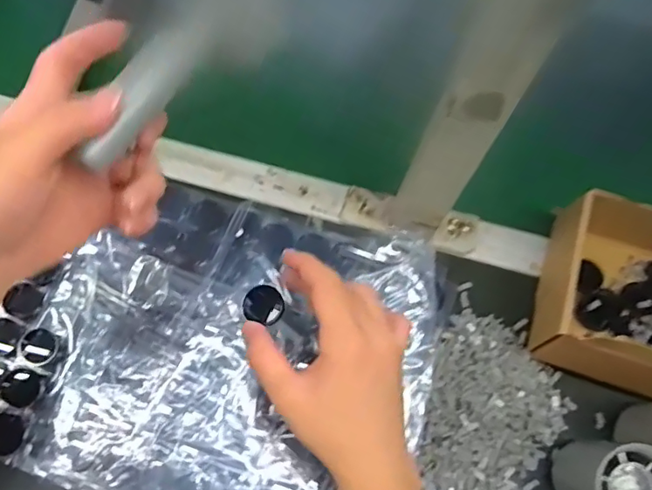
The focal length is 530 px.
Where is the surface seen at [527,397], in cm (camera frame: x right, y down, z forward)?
(15.0, 11.7, 40.8)

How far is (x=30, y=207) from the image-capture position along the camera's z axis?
0.255m

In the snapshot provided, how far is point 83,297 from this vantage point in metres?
0.406

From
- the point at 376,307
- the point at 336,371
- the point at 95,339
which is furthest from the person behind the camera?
the point at 95,339

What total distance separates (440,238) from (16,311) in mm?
361

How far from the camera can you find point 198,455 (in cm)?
37.0

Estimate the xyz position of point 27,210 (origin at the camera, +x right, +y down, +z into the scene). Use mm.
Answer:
(-151, -18, 255)

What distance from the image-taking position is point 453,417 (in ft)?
1.316

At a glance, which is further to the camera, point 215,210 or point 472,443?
point 215,210

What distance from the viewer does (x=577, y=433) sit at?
42.8cm

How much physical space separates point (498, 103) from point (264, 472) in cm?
29.3

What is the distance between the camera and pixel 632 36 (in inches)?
37.48

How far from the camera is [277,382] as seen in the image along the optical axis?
12.85 inches

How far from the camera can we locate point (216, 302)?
41.9cm

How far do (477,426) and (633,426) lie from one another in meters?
0.118

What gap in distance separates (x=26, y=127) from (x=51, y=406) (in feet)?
0.741

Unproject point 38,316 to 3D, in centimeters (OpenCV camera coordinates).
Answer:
(-22.9, 5.7, 39.3)

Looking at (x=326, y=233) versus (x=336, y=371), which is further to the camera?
(x=326, y=233)

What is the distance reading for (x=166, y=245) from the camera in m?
0.449

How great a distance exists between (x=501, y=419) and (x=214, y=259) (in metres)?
0.255

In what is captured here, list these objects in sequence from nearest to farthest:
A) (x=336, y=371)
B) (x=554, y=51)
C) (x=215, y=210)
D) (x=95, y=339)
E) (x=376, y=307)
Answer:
(x=336, y=371)
(x=376, y=307)
(x=95, y=339)
(x=215, y=210)
(x=554, y=51)

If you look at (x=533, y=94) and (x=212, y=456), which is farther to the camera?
(x=533, y=94)

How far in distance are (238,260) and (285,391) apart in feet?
0.478
